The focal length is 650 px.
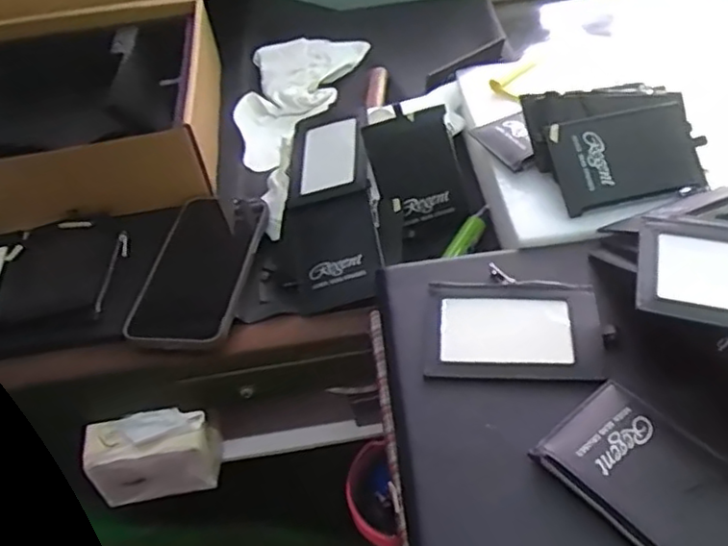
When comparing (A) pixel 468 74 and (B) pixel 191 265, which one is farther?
(A) pixel 468 74

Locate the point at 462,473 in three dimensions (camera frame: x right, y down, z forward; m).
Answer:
(0.054, 0.110, 0.358)

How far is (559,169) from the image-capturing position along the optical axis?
0.48 metres

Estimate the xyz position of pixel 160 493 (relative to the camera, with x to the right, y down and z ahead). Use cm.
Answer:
(-17.0, 18.4, 55.8)

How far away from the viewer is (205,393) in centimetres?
52.7

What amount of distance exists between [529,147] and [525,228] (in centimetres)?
8.5

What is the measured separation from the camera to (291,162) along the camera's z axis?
600 mm

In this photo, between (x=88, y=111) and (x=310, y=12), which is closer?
(x=88, y=111)

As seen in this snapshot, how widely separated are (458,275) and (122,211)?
0.33 meters

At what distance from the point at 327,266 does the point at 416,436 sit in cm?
18.7

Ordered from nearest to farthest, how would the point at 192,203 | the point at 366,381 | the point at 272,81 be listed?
the point at 366,381 → the point at 192,203 → the point at 272,81

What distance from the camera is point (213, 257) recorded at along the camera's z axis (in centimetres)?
55.1

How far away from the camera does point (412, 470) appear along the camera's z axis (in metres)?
0.37

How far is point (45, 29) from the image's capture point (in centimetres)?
74.3

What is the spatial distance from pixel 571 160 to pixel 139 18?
520 millimetres

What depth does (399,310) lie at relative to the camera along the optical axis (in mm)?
440

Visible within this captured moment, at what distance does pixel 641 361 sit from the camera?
38.6 centimetres

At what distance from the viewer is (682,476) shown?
328 millimetres

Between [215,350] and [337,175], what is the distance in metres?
0.17

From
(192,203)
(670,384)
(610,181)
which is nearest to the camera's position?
(670,384)

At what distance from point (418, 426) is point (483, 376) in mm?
49

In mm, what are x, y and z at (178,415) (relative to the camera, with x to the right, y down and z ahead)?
(-147, 114, 532)

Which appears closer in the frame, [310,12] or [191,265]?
[191,265]
